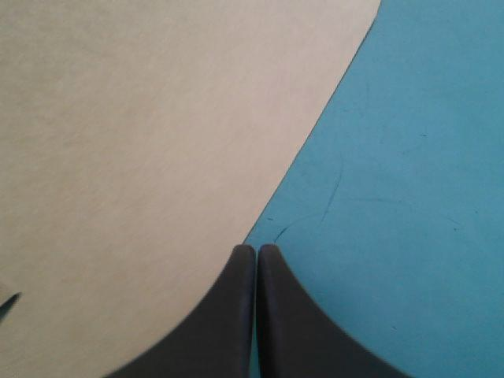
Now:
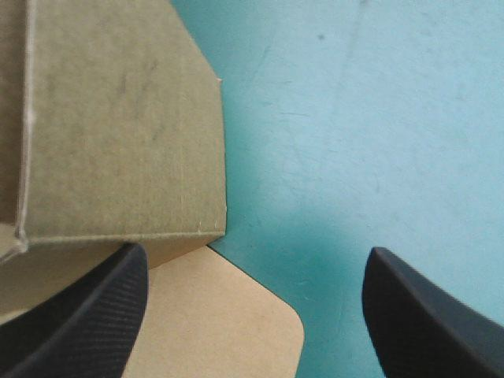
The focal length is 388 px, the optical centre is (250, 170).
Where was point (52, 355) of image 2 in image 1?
on the gripper
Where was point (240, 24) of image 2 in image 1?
out of view
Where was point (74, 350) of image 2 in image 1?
on the gripper
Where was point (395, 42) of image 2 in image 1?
out of view
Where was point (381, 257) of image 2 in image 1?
on the gripper
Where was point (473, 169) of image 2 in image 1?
out of view
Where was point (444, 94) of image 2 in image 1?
out of view
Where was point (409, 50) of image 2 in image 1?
out of view
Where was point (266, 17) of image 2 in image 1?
out of view
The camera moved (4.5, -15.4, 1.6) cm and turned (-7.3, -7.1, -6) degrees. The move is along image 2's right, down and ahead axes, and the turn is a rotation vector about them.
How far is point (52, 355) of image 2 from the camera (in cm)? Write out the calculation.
Same point in image 1: it moves with the camera, so can't triangulate
Depth ~ 6.8 cm
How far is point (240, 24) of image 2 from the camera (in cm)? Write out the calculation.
Same point in image 1: out of view, so can't triangulate
Depth ~ 26.7 cm
